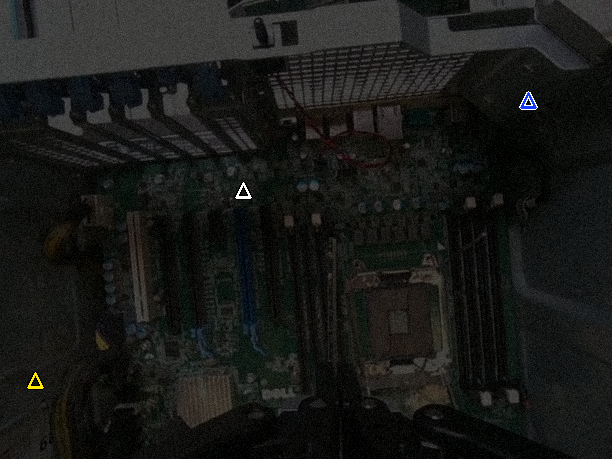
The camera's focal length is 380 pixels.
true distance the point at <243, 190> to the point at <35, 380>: 18.5cm
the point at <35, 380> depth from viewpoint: 23.1cm
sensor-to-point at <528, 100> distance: 20.5cm
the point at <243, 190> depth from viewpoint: 30.0cm
